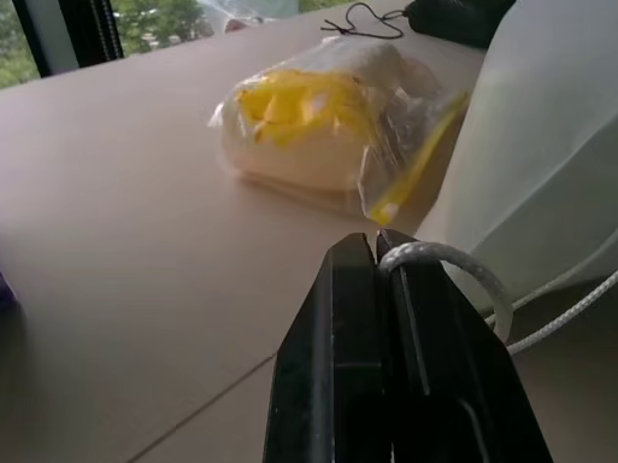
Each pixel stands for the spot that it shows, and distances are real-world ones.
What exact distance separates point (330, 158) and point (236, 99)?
68 millimetres

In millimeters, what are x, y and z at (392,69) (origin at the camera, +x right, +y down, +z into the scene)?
(59, -114, 330)

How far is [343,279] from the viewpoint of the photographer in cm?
7.4

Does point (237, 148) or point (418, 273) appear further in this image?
point (237, 148)

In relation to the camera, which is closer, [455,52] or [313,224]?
[313,224]

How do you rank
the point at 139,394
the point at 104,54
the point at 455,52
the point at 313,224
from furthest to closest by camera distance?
the point at 104,54 > the point at 455,52 > the point at 313,224 > the point at 139,394

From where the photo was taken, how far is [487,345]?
0.211 feet

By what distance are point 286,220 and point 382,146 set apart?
0.233 ft

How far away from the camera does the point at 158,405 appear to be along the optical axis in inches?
7.52

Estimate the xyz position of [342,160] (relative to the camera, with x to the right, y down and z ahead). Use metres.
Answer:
(0.020, -0.042, 0.282)

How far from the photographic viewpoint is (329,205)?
0.953ft

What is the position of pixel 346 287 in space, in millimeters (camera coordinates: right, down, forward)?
(6, 8, 72)

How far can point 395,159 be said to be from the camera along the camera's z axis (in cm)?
28.6

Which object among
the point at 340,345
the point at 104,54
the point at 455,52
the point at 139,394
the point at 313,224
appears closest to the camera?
the point at 340,345

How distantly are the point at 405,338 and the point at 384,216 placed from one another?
0.210 m

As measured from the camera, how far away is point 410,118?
321 mm

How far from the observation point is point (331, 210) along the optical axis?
28.6cm

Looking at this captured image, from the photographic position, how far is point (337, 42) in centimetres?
36.3

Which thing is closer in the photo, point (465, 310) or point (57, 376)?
point (465, 310)

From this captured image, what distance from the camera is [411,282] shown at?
0.072m

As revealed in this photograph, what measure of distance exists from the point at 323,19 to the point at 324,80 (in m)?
0.402

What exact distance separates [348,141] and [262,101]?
0.061m
